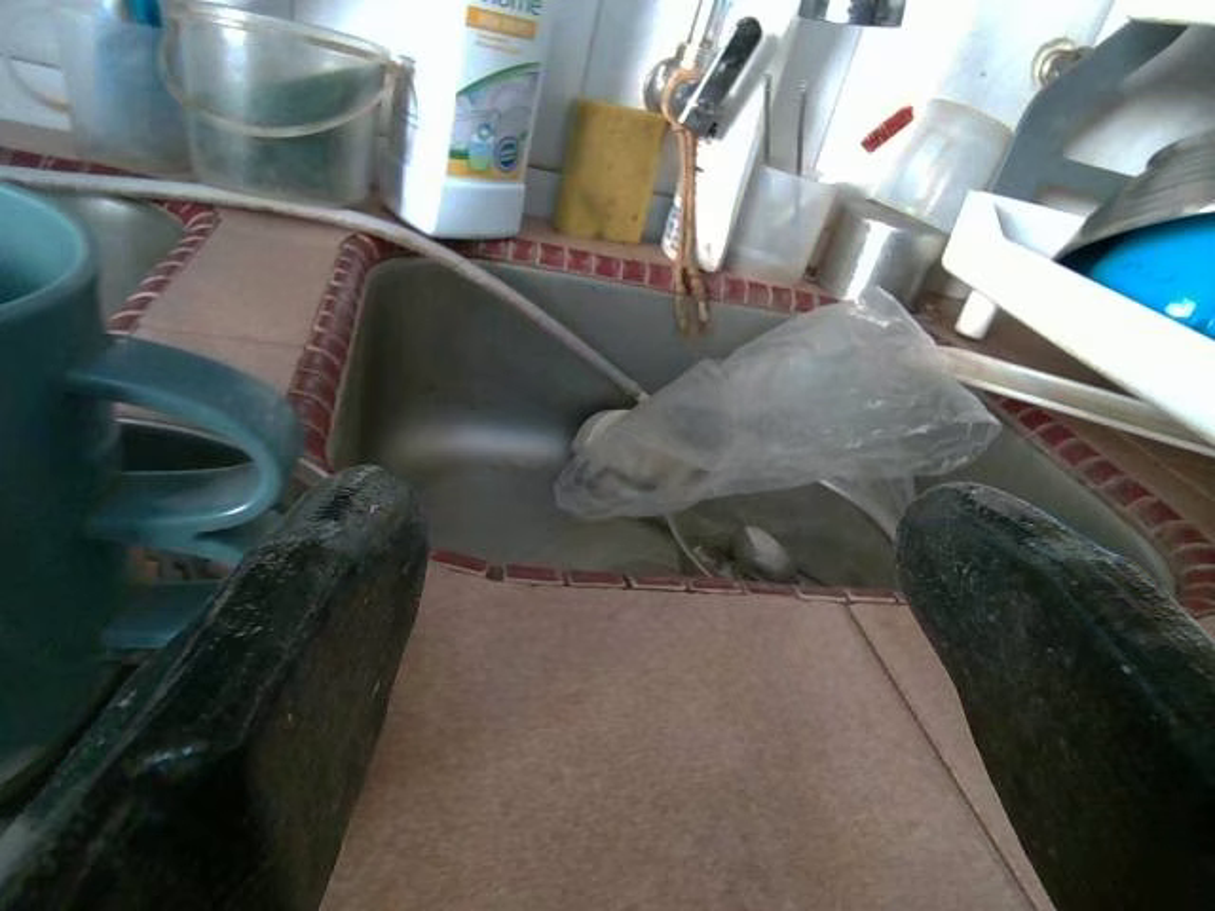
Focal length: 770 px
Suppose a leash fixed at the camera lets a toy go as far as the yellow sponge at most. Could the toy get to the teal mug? Yes
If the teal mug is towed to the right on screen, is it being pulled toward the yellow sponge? Yes
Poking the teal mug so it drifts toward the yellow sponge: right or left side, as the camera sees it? Left
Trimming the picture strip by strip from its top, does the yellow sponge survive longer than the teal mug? No
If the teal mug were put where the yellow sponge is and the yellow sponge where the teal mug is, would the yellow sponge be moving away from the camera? No
